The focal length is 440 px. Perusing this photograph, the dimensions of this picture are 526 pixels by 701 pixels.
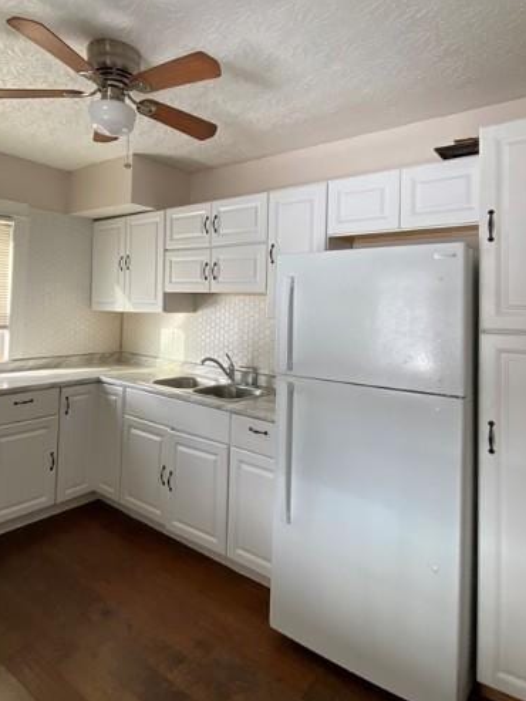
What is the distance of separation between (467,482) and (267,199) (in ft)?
5.93

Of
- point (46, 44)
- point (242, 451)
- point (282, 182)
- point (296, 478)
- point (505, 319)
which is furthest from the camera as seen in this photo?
point (282, 182)

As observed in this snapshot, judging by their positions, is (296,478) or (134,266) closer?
(296,478)

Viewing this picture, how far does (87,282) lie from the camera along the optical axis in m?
3.77

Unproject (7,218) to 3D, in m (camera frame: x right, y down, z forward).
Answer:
(-1.94, -1.01, 3.14)

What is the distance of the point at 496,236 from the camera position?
1.71 meters

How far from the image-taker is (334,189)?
2380 millimetres

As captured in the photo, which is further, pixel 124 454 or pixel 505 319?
pixel 124 454

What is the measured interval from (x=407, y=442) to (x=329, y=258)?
81 centimetres

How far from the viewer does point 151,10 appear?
145 cm

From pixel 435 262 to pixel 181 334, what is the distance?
2.37m

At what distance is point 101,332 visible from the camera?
394 cm

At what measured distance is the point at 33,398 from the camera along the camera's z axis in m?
2.88

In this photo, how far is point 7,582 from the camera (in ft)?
8.02

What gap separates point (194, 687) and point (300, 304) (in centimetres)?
158

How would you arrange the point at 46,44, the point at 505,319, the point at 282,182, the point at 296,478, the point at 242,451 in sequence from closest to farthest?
the point at 46,44, the point at 505,319, the point at 296,478, the point at 242,451, the point at 282,182

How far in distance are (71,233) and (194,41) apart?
7.78ft

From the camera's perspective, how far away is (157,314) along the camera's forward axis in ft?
12.5

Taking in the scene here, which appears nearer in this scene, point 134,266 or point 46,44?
point 46,44

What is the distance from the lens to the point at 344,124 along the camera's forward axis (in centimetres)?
249

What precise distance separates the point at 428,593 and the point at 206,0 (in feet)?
7.51

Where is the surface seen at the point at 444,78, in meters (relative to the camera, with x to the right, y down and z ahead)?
(0.84, -1.27, 1.96)

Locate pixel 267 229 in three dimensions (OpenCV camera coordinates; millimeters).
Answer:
(25, -759, 2652)
